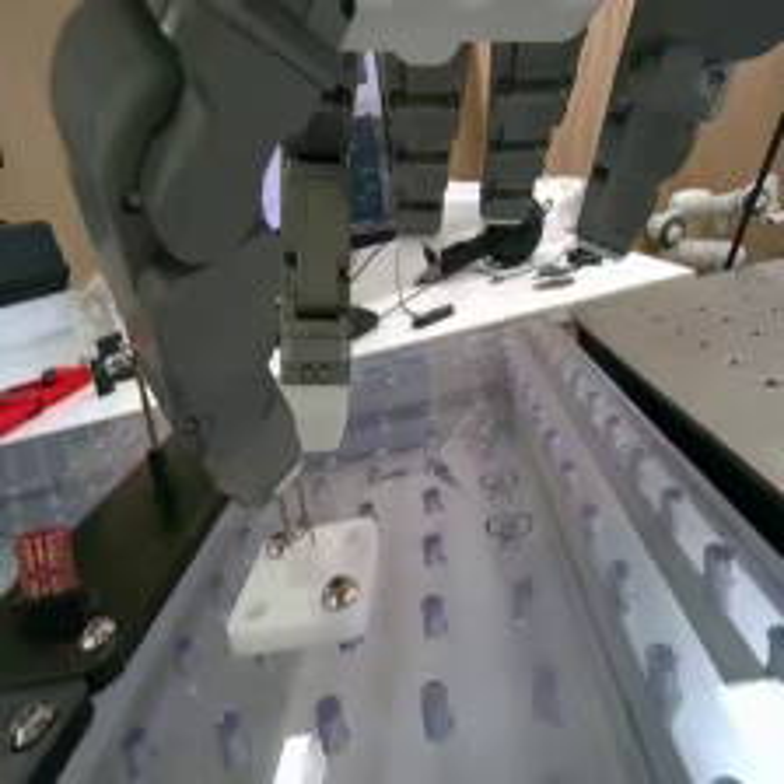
What gripper opening do I need for the small white block at pixel (278, 607)?
a) 2.8 cm
b) 8.2 cm
c) 4.0 cm
d) 5.7 cm
-> c) 4.0 cm
